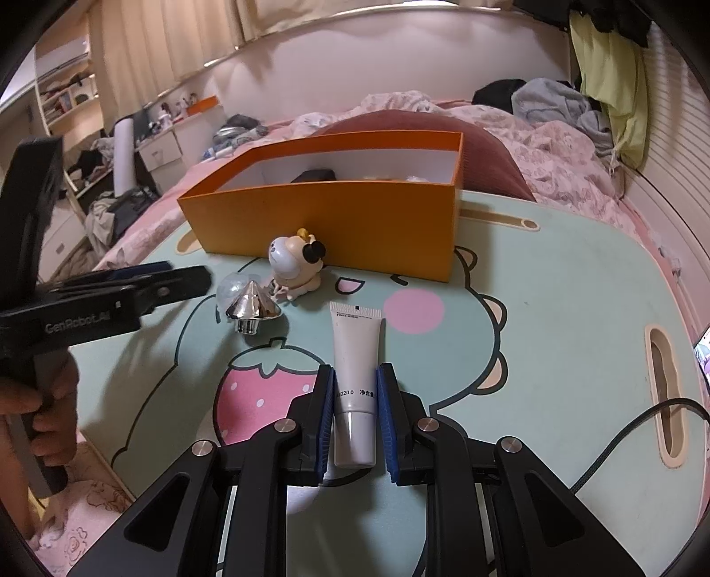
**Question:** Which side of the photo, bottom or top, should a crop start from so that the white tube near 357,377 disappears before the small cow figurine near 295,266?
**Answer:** bottom

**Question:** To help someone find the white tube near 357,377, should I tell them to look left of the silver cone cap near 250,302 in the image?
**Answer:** no

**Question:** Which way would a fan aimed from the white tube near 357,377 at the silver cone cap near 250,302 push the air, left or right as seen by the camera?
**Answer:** left

